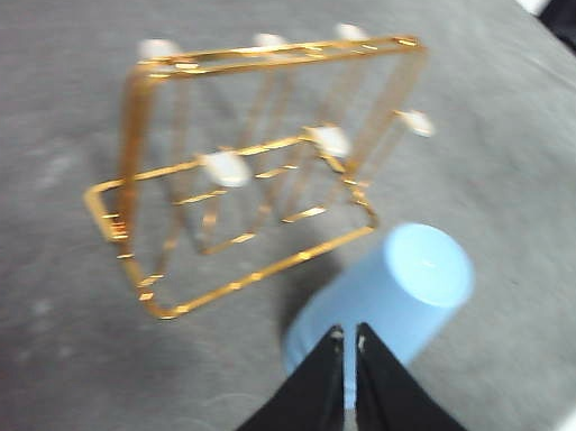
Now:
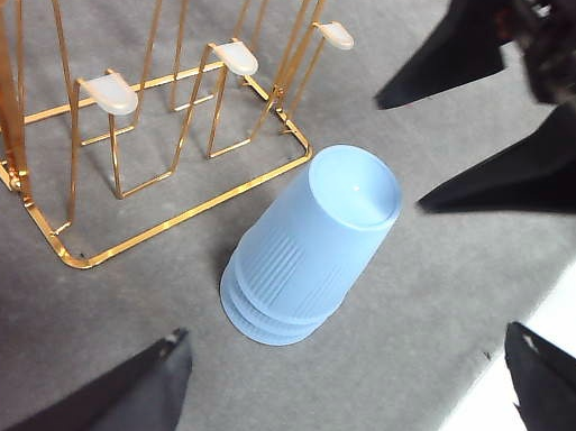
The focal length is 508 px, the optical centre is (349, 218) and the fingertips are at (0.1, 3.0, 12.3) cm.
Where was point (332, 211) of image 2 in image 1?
[406, 285]
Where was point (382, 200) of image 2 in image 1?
[452, 277]
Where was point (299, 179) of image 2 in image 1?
[374, 251]
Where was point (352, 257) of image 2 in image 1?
[418, 329]
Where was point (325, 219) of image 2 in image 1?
[397, 291]
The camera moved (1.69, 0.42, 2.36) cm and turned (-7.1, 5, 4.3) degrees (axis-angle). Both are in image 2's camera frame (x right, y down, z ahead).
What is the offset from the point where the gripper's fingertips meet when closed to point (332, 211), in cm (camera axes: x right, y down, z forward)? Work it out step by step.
In image 1: (406, 285)
Lens distortion: small
Corrected for the turn = (406, 285) rotated by (7.1, -5, -4.3) degrees = (364, 219)
Disparity in x = 364 − 332 = 32 px
Pixels from centre = 364 − 349 = 15 px
Depth = (focal length × move right − pixels from centre × move ahead) / disparity = (508 × 1.69 − 15 × 2.36) / 32 = (858.52 − 35.4) / 32 = 823.12 / 32 = 25.7 cm
Right of the camera = (x − centre x) × depth / focal length = (332 − 349) × 25.7 / 508 = -0.9 cm
Down from the camera = (y − centre y) × depth / focal length = (211 − 218) × 25.7 / 508 = -0.4 cm
Offset = (right, down, depth) − fingertips = (-0.9, -0.4, 25.7) − (0.1, 3.0, 12.3) = (-1.0, -3.4, 13.4) cm
Between the fingers? no
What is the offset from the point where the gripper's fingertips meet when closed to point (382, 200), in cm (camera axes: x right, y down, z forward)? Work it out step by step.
In image 1: (452, 277)
Lens distortion: small
Corrected for the turn = (452, 277) rotated by (7.1, -5, -4.3) degrees = (408, 207)
Disparity in x = 408 − 382 = 26 px
Pixels from centre = 408 − 349 = 59 px
Depth = (focal length × move right − pixels from centre × move ahead) / disparity = (508 × 1.69 − 59 × 2.36) / 26 = (858.52 − 139.24) / 26 = 719.28 / 26 = 27.7 cm
Right of the camera = (x − centre x) × depth / focal length = (382 − 349) × 27.7 / 508 = 1.8 cm
Down from the camera = (y − centre y) × depth / focal length = (200 − 218) × 27.7 / 508 = -1.0 cm
Offset = (right, down, depth) − fingertips = (1.8, -1.0, 27.7) − (0.1, 3.0, 12.3) = (1.7, -4.0, 15.4) cm
Between the fingers? no
